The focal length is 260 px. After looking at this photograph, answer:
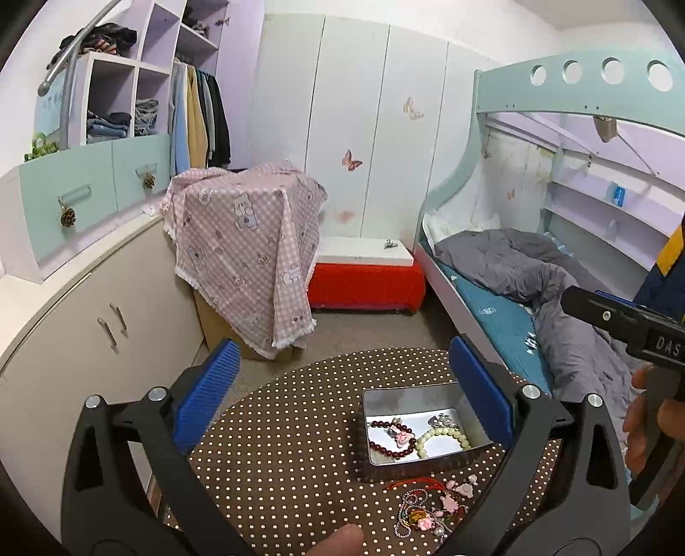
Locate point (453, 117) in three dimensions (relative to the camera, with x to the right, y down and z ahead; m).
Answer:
(0.697, -0.942, 1.404)

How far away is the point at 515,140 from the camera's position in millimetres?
1461

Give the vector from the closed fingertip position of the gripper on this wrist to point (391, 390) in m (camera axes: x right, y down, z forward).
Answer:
(0.053, 0.105, 0.137)

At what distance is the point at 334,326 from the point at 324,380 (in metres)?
1.155

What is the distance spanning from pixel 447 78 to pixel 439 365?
1692 mm

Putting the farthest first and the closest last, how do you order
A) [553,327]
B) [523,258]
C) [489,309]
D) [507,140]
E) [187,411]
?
[507,140]
[523,258]
[489,309]
[553,327]
[187,411]

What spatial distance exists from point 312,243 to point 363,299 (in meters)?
0.449

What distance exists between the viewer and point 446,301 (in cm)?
128.0

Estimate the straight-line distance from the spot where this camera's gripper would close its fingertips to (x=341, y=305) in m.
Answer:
1.420

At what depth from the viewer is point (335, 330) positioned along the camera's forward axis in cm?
146.0

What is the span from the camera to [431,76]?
127.6cm

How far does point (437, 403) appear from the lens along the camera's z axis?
291 millimetres

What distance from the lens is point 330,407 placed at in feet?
1.001

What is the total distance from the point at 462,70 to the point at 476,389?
1.896 meters

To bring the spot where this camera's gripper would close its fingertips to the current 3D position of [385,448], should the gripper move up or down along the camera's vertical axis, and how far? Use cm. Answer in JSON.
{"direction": "down", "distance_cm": 17.2}

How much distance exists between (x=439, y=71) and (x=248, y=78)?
1156 mm

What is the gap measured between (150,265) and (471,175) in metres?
1.842

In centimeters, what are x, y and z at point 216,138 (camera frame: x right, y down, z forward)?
(-65.8, -65.1, 114.2)

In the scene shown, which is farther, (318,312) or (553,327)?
(318,312)

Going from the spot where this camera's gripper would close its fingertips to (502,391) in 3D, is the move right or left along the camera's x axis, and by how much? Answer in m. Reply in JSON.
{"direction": "right", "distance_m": 0.050}

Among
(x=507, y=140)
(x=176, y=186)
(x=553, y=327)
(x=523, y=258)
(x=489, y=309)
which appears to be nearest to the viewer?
(x=553, y=327)

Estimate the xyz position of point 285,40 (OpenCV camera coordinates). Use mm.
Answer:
(-345, -1321, 1112)

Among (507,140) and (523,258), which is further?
(507,140)

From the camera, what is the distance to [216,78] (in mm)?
1095

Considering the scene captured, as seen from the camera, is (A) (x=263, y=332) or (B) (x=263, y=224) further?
(A) (x=263, y=332)

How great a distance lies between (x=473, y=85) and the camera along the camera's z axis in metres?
1.290

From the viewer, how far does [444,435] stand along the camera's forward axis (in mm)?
266
